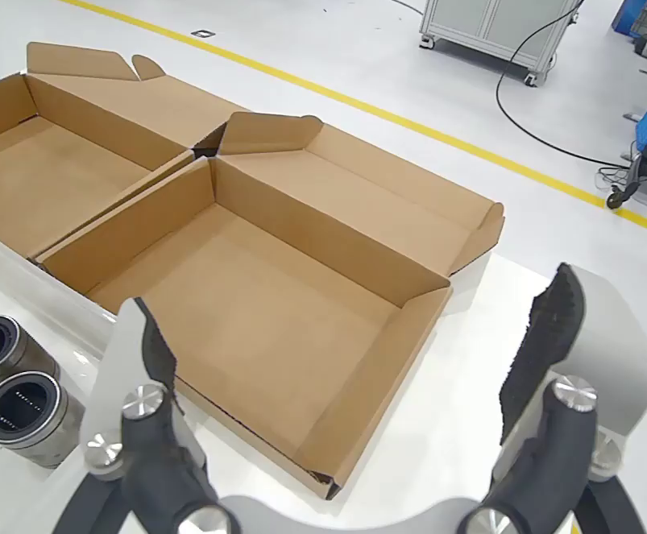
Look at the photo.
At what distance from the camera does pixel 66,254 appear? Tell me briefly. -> I'd say 0.39m.
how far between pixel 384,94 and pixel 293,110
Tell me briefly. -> Straight line: 0.57m.
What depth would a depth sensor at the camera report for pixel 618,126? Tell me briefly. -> 2.16m, roughly.
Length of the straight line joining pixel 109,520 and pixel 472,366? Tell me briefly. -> Around 0.39m.
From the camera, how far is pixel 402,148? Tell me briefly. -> The depth is 1.75m.
